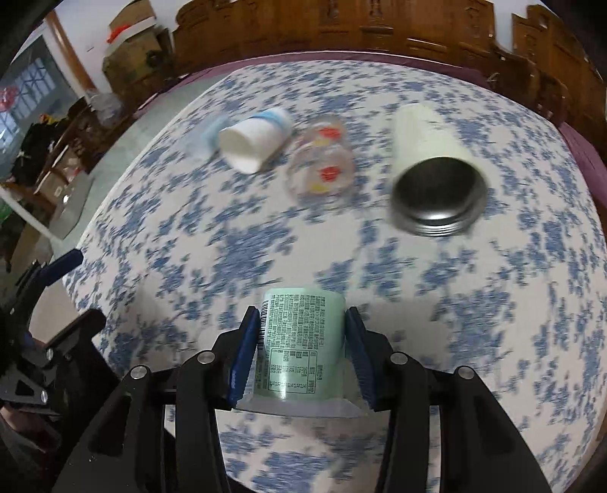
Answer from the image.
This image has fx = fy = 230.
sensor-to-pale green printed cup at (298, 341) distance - 99 mm
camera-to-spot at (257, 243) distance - 233 mm
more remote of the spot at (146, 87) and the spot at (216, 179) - The spot at (146, 87)
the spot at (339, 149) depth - 195 mm
